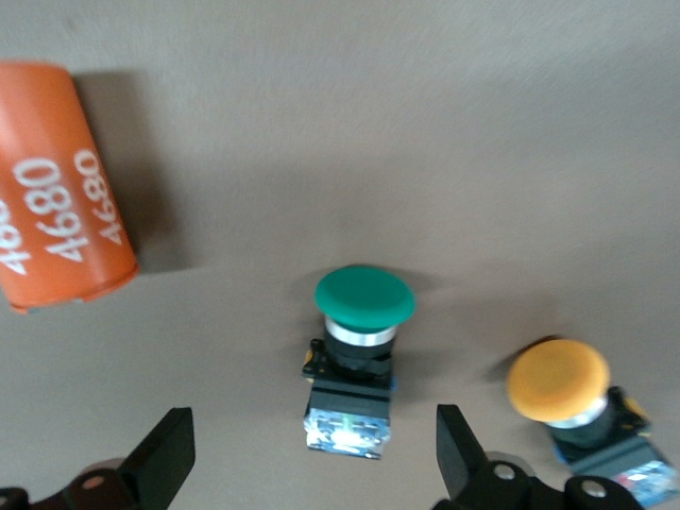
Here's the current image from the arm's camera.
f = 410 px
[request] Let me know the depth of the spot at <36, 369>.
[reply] 8.1 in.
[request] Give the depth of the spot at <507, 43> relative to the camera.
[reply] 5.5 in.
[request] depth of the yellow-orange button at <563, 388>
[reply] 6.3 in.
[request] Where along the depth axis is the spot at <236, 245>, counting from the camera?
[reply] 6.8 in.
